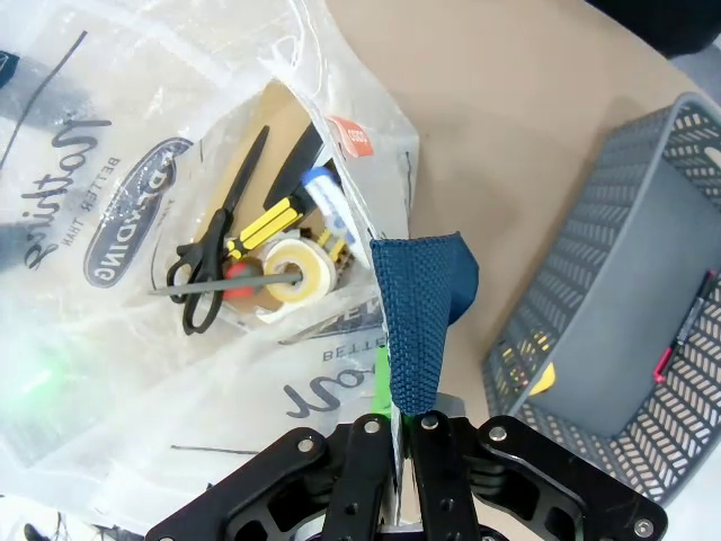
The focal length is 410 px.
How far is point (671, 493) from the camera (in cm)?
23.4
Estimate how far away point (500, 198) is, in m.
0.345
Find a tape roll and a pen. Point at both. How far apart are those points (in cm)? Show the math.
Tape roll: at (304, 254), depth ≈ 33.5 cm
Pen: at (710, 281), depth ≈ 30.1 cm
Offset across the image ≈ 40.0 cm
Depth offset = 33.5 − 30.1 = 3.4 cm
Total distance = √(offset across the image² + depth offset²) = √(40.0² + 3.4²) = 40.1 cm
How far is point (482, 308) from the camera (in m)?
0.368
